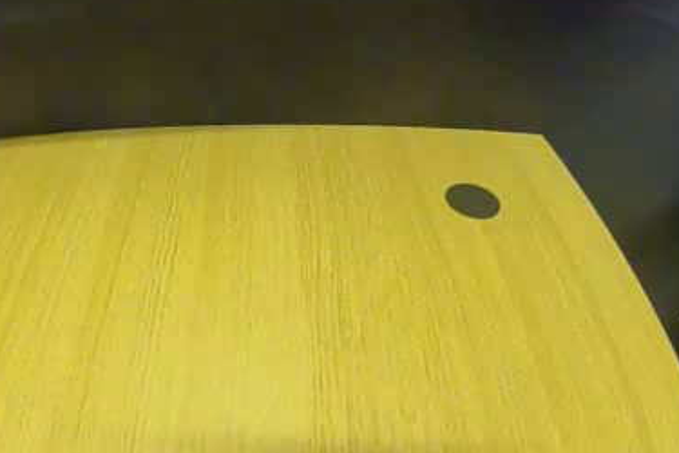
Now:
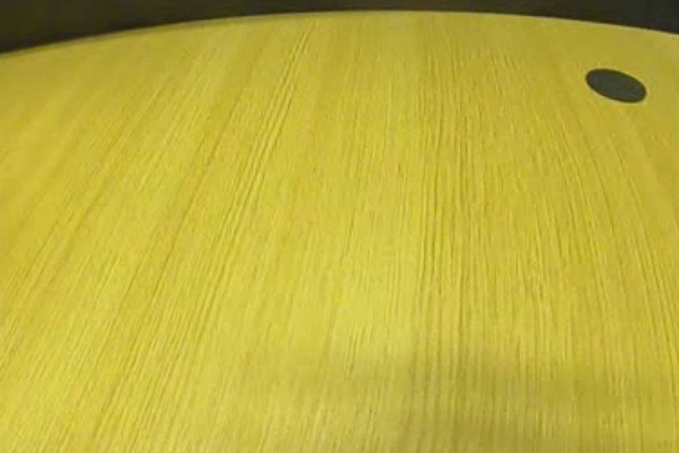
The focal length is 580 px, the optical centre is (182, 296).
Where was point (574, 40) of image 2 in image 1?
[434, 153]
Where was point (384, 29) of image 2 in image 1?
[257, 141]
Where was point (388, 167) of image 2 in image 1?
[275, 289]
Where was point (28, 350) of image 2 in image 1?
out of view
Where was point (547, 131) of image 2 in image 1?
[409, 240]
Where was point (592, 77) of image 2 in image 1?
[450, 192]
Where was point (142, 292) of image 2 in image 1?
[71, 420]
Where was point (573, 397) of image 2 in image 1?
out of view
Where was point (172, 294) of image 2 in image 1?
[100, 421]
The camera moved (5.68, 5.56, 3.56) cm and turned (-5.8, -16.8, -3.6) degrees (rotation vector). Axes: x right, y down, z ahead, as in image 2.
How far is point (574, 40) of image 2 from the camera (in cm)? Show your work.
Match in image 1: (434, 153)
Lens distortion: too large to triangulate
Depth ≈ 37.7 cm
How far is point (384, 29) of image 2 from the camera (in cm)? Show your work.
Match in image 1: (257, 141)
Lens distortion: too large to triangulate
Depth ≈ 44.9 cm
